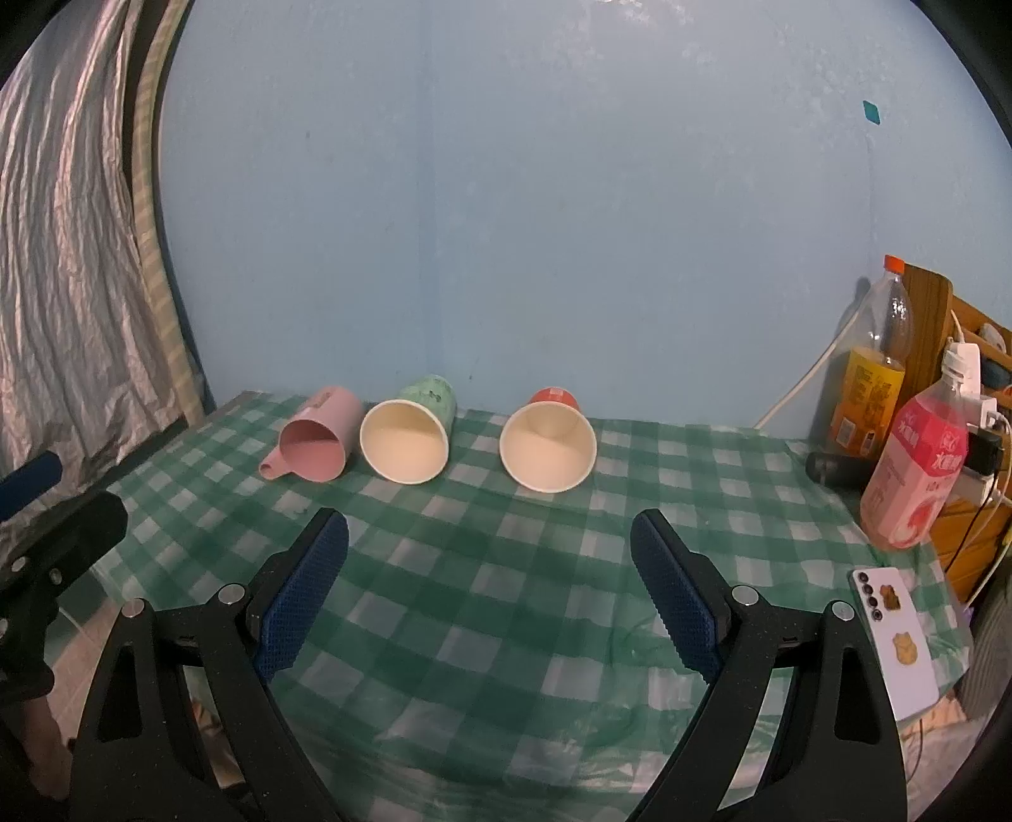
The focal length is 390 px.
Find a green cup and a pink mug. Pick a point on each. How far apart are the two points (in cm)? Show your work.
Green cup: pixel (405, 432), depth ≈ 39.3 cm
Pink mug: pixel (317, 441), depth ≈ 40.2 cm
Difference across the image ≈ 10.5 cm
Depth difference = 40.2 − 39.3 = 0.9 cm
Total distance = √(difference across the image² + depth difference²) = √(10.5² + 0.9²) = 10.5 cm
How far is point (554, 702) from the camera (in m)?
0.178
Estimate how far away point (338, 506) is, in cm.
33.7
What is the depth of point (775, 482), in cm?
34.4
